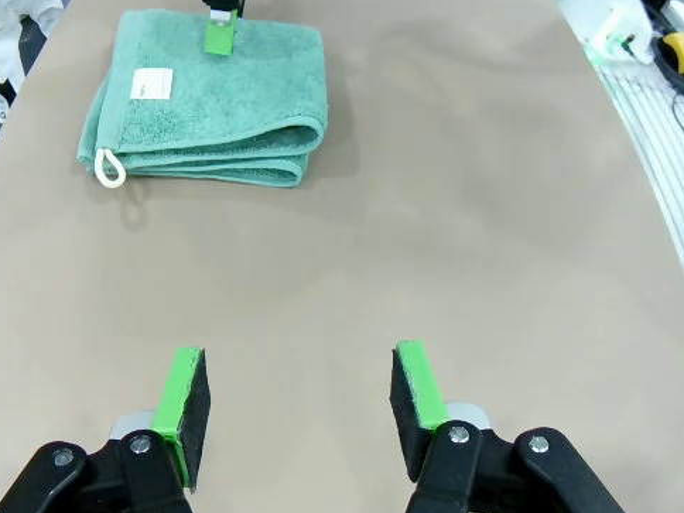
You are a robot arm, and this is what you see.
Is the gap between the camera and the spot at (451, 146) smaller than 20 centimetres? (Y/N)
N
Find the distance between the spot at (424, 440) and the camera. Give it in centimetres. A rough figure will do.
around 11 centimetres
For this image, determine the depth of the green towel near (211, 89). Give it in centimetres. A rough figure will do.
around 38 centimetres
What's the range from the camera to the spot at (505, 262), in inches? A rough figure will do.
around 14 inches
